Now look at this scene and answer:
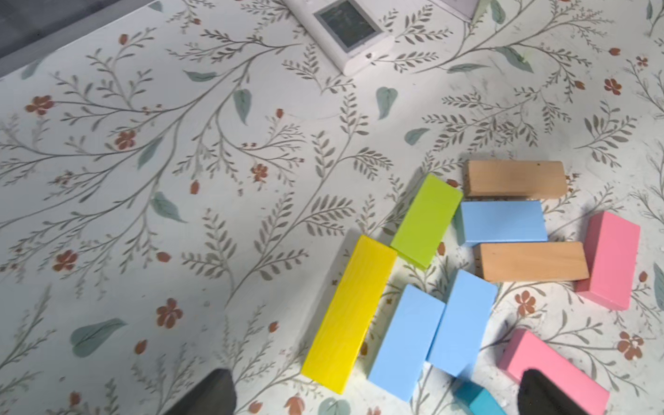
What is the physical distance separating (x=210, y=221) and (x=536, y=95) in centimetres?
28.8

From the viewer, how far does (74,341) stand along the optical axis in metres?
0.23

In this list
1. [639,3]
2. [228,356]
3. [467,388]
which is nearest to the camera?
[467,388]

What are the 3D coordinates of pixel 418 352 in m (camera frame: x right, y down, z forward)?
(0.056, 0.085, 0.194)

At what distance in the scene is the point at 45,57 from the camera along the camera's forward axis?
29.8 cm

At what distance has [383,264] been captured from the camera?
0.21m

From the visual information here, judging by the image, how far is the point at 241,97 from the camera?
27.5 cm

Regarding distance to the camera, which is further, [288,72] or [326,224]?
[288,72]

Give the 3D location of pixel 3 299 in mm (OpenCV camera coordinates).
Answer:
(-210, 55, 238)

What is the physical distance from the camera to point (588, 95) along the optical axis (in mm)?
255

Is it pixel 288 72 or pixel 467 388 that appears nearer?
pixel 467 388

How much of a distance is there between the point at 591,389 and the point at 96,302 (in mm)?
323

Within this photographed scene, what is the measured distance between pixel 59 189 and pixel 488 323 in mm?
322

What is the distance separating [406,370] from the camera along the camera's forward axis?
0.19 meters

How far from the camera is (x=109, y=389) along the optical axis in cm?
21.6

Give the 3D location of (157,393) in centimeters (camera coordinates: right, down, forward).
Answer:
(-10.5, 10.7, 21.3)

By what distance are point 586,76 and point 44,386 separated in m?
0.46

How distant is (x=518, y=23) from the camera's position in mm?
283

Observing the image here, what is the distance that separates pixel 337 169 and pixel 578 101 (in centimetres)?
22.3

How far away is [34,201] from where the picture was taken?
25.8 cm

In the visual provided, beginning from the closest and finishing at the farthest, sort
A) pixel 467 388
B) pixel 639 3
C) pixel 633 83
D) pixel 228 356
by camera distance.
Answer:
pixel 467 388 < pixel 228 356 < pixel 633 83 < pixel 639 3

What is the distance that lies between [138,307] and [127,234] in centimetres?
4.9

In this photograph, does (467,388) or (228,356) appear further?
(228,356)
